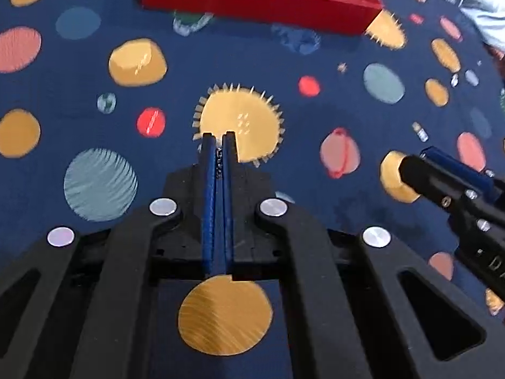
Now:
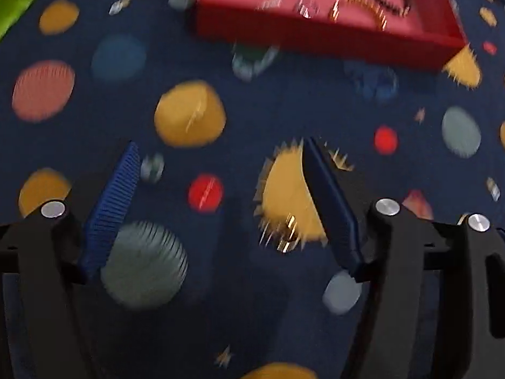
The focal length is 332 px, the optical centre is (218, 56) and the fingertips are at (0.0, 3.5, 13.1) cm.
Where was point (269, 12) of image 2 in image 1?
out of view
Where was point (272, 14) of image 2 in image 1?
out of view
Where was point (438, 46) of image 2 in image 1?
[355, 9]
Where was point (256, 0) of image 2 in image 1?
out of view
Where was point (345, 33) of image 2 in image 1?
out of view
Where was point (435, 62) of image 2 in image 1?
[358, 27]
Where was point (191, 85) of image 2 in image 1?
[138, 42]
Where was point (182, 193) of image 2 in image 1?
[132, 122]
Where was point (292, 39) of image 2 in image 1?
[225, 4]
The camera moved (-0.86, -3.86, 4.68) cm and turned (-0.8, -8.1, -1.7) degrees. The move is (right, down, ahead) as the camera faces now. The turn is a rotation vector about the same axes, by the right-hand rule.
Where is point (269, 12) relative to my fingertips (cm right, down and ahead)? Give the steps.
Match in image 1: out of view, so can't triangulate
Estimated depth ≈ 23.0 cm
Right of the camera = (x - centre x) · depth / focal length = (269 - 218) · 23.0 / 332 = 3.5 cm
Down from the camera = (y - centre y) · depth / focal length = (12 - 56) · 23.0 / 332 = -3.0 cm
Offset = (right, down, depth) - fingertips = (3.5, -3.0, 23.0) - (0.0, 3.5, 13.1) = (3.5, -6.5, 9.9) cm
Between the fingers? no
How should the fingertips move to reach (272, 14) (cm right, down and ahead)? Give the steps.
Match in image 1: out of view, so can't triangulate
Estimated depth ≈ 23.0 cm
Right of the camera = (x - centre x) · depth / focal length = (272 - 218) · 23.0 / 332 = 3.7 cm
Down from the camera = (y - centre y) · depth / focal length = (14 - 56) · 23.0 / 332 = -2.9 cm
Offset = (right, down, depth) - fingertips = (3.7, -2.9, 23.0) - (0.0, 3.5, 13.1) = (3.7, -6.4, 9.9) cm
Between the fingers? no
